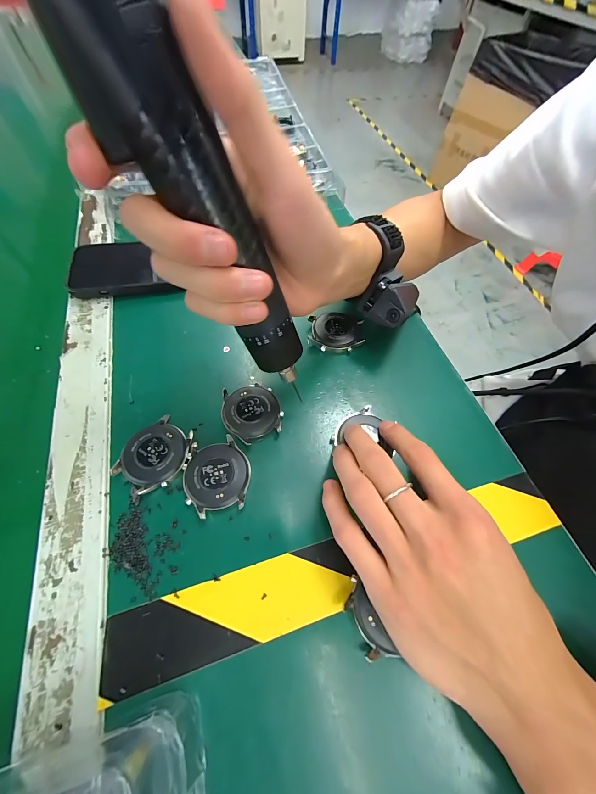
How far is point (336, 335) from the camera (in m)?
0.265
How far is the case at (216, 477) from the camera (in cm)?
20.3
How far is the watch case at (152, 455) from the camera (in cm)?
20.8
